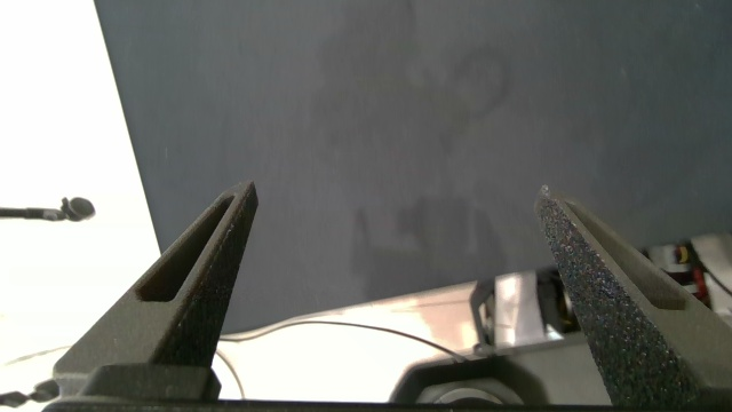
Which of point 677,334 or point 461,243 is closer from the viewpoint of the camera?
point 677,334

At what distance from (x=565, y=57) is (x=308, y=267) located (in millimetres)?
293

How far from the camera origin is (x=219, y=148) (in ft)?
1.189

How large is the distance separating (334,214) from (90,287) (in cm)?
27.3

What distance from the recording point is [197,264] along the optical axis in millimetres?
86

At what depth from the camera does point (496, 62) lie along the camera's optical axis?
1.065ft

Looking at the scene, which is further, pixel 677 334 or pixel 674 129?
pixel 674 129

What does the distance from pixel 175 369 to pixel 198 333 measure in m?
0.018

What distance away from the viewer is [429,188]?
1.087ft

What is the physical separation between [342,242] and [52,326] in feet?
1.087

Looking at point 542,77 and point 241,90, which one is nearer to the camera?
point 542,77

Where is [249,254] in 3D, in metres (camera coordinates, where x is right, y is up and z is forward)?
(-0.111, -0.047, 0.355)

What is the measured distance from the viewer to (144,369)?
63 mm

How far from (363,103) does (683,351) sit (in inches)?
12.09

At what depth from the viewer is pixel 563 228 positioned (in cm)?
11.0

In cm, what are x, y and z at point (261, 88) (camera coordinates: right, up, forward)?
(-10.1, 11.3, 35.8)

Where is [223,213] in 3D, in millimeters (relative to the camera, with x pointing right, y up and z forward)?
(-41, -2, 108)

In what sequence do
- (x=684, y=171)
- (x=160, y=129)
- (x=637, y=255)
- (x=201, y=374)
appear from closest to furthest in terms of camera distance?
1. (x=201, y=374)
2. (x=637, y=255)
3. (x=684, y=171)
4. (x=160, y=129)

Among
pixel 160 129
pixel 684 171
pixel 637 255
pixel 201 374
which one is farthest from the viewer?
pixel 160 129

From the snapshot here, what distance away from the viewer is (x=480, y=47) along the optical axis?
327 mm

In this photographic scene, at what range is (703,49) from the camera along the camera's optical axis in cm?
29.9

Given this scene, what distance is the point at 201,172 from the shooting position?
0.364 m

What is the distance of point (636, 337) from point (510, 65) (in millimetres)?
296
